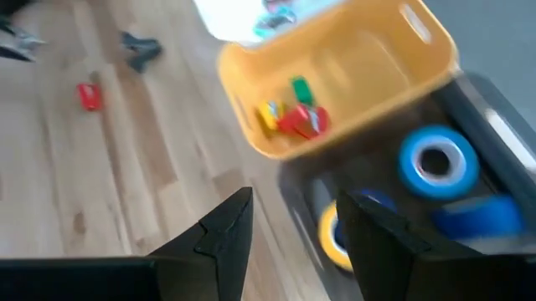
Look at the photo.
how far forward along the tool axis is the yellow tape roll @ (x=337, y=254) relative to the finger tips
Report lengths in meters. 0.094
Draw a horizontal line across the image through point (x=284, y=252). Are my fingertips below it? no
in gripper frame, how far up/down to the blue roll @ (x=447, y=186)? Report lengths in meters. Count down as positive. 0.056
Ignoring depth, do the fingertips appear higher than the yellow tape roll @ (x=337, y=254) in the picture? yes
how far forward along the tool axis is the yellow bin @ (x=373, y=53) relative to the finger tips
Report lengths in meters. 0.253
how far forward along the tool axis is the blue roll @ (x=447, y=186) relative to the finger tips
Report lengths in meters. 0.111
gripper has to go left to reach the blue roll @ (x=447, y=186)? no
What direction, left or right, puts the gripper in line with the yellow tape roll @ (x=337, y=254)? right
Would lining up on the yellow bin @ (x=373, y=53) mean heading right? yes
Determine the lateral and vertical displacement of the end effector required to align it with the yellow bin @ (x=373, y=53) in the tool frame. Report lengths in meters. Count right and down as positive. [0.111, -0.049]
